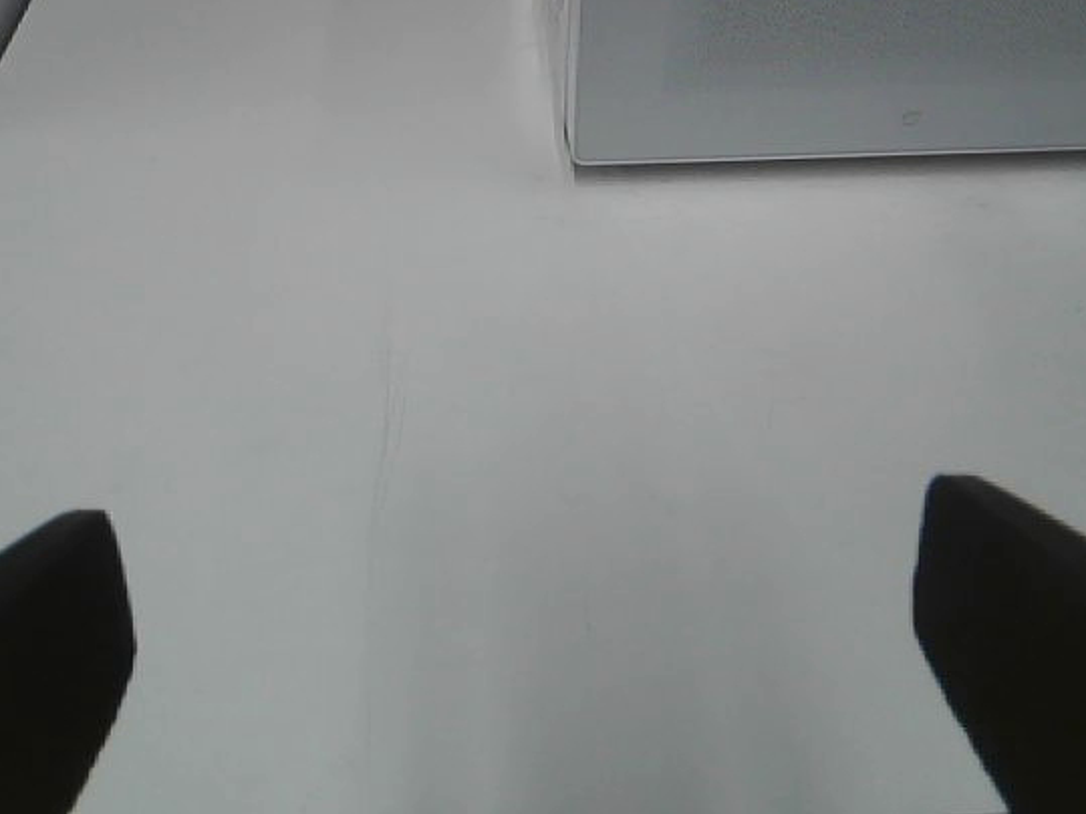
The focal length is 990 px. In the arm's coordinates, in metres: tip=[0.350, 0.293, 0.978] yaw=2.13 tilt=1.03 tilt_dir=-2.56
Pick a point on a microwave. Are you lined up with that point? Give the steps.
Microwave: at (740, 21)
Where the gripper would land if it went straight down: below the picture
Error right in the picture: about 0.102 m
Error up in the picture: about 0.362 m
Picture right, in the arm's axes = (cos(yaw), sin(yaw)) = (cos(2.13), sin(2.13)) = (-0.531, 0.848)
Picture up, in the arm's axes = (-sin(yaw), cos(yaw)) = (-0.848, -0.531)
Move = error right * picture right + error up * picture up = 0.102 * (-0.531, 0.848) + 0.362 * (-0.848, -0.531) = (-0.361, -0.106) m
Target = tip + move = (0.350, 0.293) + (-0.361, -0.106) = (-0.011, 0.187) m
Distance to move = sqrt((-0.361)^2 + (-0.106)^2) = 0.376 m
Lined up (within 0.02 m)? 0.376 >= 0.02, so no
